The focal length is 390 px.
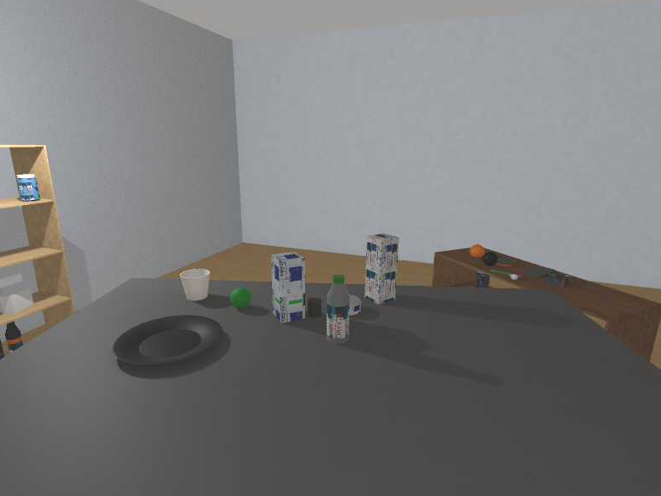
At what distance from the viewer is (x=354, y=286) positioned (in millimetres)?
1345

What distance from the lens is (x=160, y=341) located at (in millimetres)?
950

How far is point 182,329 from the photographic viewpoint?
1.01 m

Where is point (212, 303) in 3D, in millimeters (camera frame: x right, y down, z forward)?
(-363, 170, 1189)

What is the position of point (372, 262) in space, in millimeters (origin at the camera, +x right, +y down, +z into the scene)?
(129, 45, 1188)

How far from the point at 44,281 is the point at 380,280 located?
6.308 ft

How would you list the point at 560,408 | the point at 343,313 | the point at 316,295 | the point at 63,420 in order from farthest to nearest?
the point at 316,295 → the point at 343,313 → the point at 560,408 → the point at 63,420

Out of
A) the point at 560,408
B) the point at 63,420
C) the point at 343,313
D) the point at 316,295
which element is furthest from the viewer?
the point at 316,295

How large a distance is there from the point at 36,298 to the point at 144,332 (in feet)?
4.88

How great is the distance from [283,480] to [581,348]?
787mm

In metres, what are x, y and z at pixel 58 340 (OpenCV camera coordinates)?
(-0.675, 0.230, 0.955)

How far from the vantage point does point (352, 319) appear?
1.09m

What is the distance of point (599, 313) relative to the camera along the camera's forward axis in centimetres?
129.0

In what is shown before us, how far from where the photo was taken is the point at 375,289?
1.19 meters

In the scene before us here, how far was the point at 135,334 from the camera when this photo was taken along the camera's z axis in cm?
96.2

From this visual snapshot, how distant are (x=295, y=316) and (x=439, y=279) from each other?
3.845ft

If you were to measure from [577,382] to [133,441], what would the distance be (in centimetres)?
86.1

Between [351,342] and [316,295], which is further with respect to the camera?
[316,295]

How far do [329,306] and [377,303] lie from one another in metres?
0.29

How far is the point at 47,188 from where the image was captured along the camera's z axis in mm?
1896

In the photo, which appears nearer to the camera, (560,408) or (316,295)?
(560,408)

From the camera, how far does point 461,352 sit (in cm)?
92.6

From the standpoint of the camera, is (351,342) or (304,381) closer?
(304,381)
